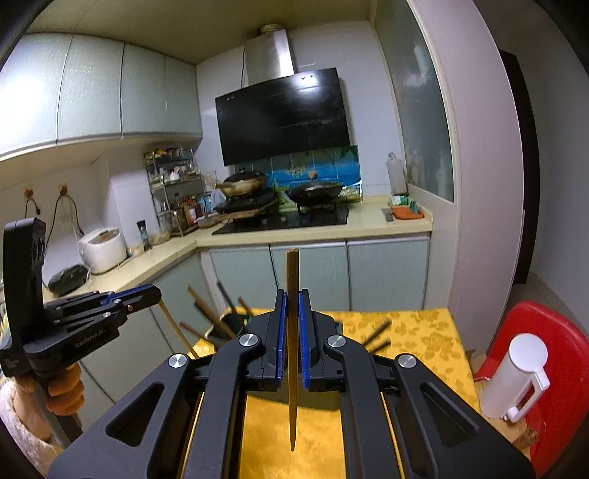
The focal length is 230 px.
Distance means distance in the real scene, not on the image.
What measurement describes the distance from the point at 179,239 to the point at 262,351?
1394 millimetres

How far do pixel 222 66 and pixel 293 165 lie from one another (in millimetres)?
1019

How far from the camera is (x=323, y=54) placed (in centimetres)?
114.4

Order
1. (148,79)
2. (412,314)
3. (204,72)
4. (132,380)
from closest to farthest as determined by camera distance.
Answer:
(412,314) < (132,380) < (148,79) < (204,72)

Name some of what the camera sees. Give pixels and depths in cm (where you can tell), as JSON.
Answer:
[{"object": "red stool", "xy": [545, 331]}, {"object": "white lidded cup", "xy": [515, 376]}, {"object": "rice cooker", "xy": [103, 248], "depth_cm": 84.7}, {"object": "brown chopstick", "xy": [292, 350]}]

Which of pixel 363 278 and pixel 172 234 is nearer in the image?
pixel 363 278

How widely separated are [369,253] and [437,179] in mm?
442

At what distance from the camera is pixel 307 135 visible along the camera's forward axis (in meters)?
1.265

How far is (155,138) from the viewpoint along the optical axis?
1.122m

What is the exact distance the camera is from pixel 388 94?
1.147 m

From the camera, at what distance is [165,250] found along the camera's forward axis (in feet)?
3.635

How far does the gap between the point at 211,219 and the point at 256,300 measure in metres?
0.623

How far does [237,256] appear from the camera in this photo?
1.152 m

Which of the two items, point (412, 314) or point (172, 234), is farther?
point (172, 234)

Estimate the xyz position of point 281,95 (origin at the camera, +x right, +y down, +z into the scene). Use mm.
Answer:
(-69, -912, 1201)

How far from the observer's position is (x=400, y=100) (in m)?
1.036

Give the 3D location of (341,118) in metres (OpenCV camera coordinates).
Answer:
(0.287, -0.731, 1.178)

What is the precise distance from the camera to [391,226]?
0.913 m
